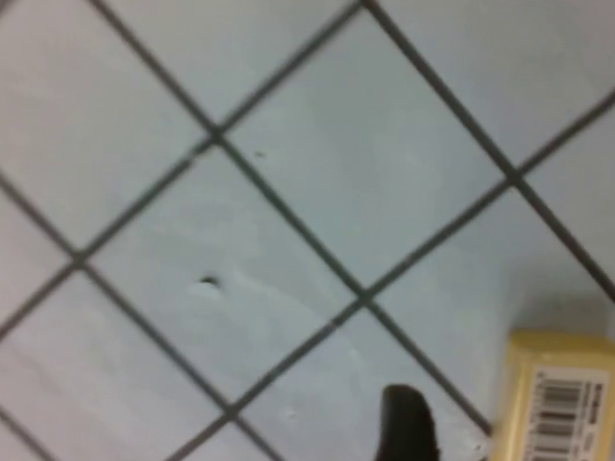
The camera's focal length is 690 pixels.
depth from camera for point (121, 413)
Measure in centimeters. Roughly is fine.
Approximately 41 centimeters.
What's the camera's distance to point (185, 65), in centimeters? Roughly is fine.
Around 35 centimeters.
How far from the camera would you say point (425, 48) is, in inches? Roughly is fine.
Roughly 14 inches from the viewpoint.
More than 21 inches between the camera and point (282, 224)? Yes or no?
no
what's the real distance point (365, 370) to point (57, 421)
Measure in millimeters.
Best guess: 185 millimeters.
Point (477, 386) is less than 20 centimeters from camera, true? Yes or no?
no
